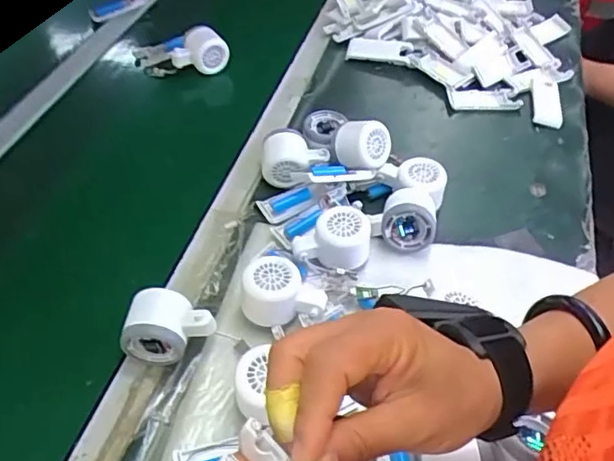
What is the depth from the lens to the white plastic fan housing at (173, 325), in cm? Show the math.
Opposite edges: (122, 326), (217, 326)
Real size across the line of sight ~ 9.0 cm
Size in pixels = 217 - 122 = 95 px
Focal length ~ 580 px
Depth = focal length * real size / size in pixels = 580 * 9.0 / 95 = 54.9 cm
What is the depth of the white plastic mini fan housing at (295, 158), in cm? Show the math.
Opposite edges: (260, 158), (330, 158)
Real size across the line of sight ~ 8.6 cm
Size in pixels = 330 - 260 = 70 px
Depth = focal length * real size / size in pixels = 580 * 8.6 / 70 = 71.3 cm
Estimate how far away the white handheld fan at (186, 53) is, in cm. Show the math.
Opposite edges: (145, 72), (226, 43)
Real size across the line of sight ~ 13.8 cm
Size in pixels = sqrt((226 - 145)**2 + (72 - 43)**2) = 86 px
Depth = focal length * real size / size in pixels = 580 * 13.8 / 86 = 93.1 cm
